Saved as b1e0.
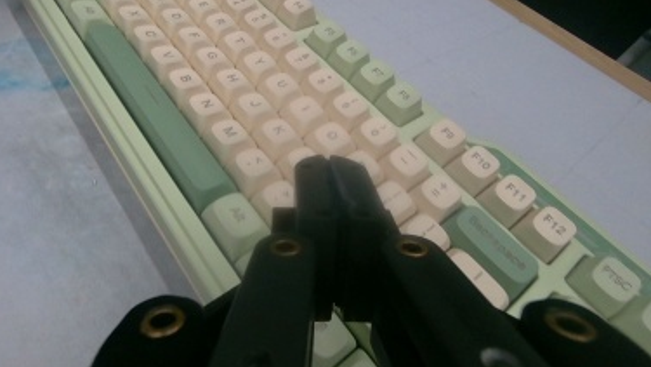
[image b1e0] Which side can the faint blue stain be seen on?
left
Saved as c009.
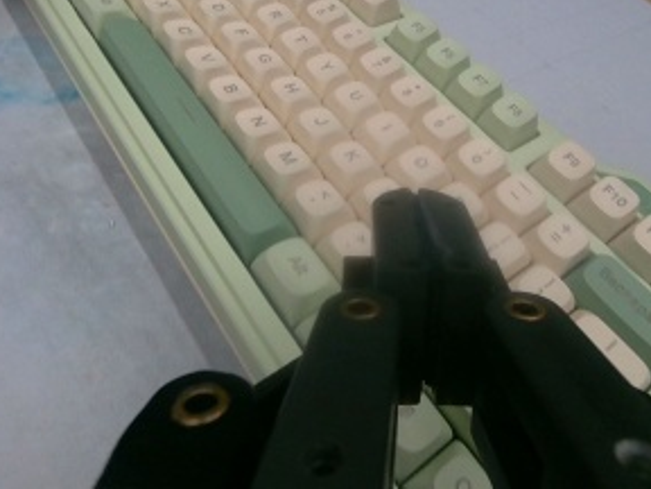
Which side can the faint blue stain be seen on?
left
